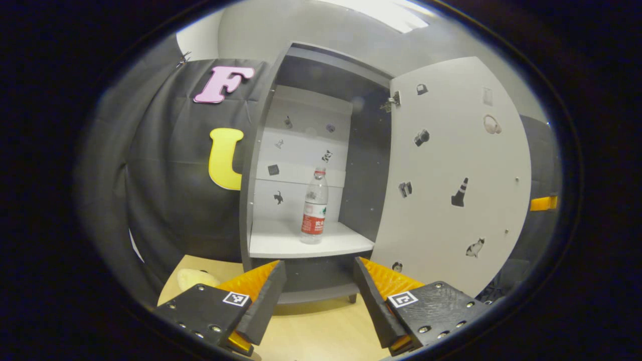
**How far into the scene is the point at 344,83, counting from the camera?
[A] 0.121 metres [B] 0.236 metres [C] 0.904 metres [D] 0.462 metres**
D

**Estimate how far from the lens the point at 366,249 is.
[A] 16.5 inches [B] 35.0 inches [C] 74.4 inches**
A

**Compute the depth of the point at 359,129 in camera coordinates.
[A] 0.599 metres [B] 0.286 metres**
A

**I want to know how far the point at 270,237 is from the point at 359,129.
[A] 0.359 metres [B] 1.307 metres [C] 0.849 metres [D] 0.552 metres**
D

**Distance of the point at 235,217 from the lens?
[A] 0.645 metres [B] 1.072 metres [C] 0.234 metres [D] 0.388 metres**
A

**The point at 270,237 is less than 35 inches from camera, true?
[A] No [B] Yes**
B

